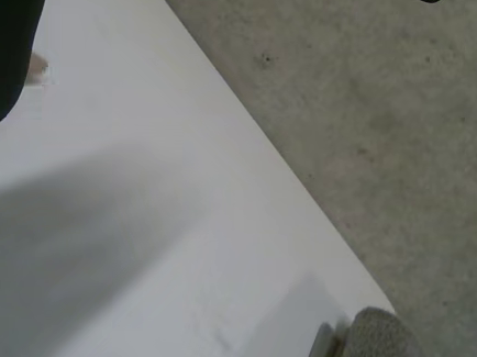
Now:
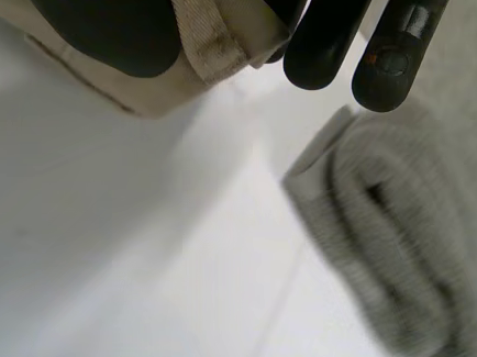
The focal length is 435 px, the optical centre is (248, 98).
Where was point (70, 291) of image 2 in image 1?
out of view
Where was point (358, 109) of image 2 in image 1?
[338, 324]
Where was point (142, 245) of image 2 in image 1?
out of view
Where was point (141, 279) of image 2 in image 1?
out of view
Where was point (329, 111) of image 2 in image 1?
[311, 333]
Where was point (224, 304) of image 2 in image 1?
out of view
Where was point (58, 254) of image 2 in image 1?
out of view
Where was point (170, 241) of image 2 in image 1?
out of view
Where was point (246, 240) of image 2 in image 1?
out of view
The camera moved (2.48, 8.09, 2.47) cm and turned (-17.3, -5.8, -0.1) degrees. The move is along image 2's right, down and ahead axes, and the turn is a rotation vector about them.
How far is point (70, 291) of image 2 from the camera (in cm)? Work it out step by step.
In image 1: out of view, so can't triangulate
Estimated depth: about 17.0 cm
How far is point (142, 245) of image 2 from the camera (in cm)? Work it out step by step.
In image 1: out of view, so can't triangulate
Estimated depth: about 20.3 cm
